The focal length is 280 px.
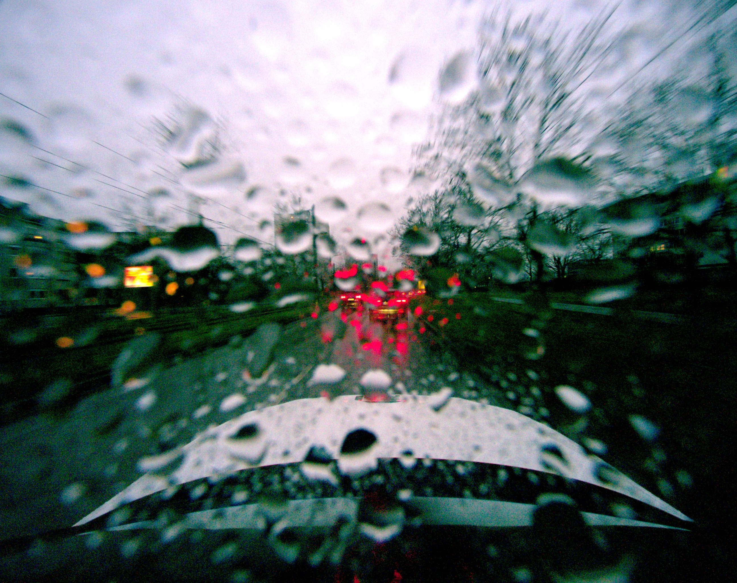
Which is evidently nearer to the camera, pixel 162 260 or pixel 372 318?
pixel 372 318

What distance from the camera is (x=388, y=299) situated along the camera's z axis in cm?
1243

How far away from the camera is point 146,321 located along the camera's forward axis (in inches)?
655

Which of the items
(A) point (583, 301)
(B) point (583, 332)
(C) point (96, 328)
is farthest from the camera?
(A) point (583, 301)

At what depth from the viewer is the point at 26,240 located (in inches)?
1481

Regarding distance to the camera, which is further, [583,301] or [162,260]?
[162,260]

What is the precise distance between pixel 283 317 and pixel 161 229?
1203cm

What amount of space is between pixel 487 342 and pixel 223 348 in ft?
23.3

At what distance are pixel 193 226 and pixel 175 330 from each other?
4.79m

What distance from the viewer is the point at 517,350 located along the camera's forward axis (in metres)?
5.67

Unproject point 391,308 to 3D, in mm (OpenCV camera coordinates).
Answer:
(782, 812, 12390)

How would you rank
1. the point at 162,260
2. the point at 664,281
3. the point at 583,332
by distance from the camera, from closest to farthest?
1. the point at 583,332
2. the point at 664,281
3. the point at 162,260

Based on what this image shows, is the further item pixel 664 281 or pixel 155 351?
pixel 664 281

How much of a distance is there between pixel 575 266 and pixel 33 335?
67943 mm

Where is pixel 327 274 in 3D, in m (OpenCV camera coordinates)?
(-10.03, -3.31, 59.38)

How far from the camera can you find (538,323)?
9235 millimetres

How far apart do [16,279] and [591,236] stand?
63.6m

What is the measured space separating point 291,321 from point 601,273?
40.3m

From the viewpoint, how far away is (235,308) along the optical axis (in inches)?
1105

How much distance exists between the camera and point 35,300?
38.1 meters

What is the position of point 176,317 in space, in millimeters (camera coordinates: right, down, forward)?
(-13157, 1834, 18394)

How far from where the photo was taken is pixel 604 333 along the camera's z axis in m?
6.98

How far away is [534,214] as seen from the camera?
10.1 metres
